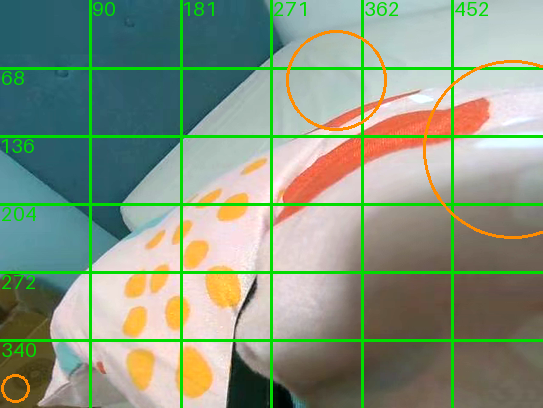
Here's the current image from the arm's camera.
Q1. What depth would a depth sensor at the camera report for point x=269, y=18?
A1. 1130 mm

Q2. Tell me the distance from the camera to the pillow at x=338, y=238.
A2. 72 mm

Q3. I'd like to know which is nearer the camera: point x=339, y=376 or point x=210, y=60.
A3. Point x=339, y=376

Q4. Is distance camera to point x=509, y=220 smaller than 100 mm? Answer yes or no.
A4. Yes

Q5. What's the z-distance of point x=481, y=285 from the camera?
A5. 75 mm

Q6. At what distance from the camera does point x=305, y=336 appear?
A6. 72 mm

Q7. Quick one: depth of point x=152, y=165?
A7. 1017 mm

